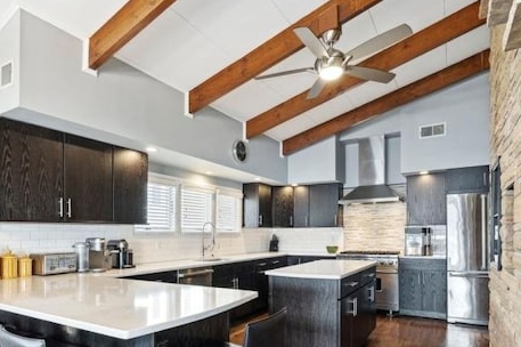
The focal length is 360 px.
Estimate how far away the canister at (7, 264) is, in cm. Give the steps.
Edges: (8, 249), (8, 279)
Real size ≈ 24.0 cm
Size in the image = 279 - 249 = 30 px
Depth = focal length × real size / size in the image = 360 × 24.0 / 30 = 288.0 cm
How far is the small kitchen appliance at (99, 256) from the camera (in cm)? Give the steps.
Edges: (98, 237), (98, 271)
Real size ≈ 33.7 cm
Size in the image = 271 - 237 = 34 px
Depth = focal length × real size / size in the image = 360 × 33.7 / 34 = 356.8 cm
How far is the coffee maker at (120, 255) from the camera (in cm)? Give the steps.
Edges: (121, 238), (121, 268)
Real size ≈ 31.9 cm
Size in the image = 268 - 238 = 30 px
Depth = focal length × real size / size in the image = 360 × 31.9 / 30 = 382.8 cm
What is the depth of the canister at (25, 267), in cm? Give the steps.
Edges: (24, 255), (24, 277)
Real size ≈ 18.9 cm
Size in the image = 277 - 255 = 22 px
Depth = focal length × real size / size in the image = 360 × 18.9 / 22 = 309.3 cm
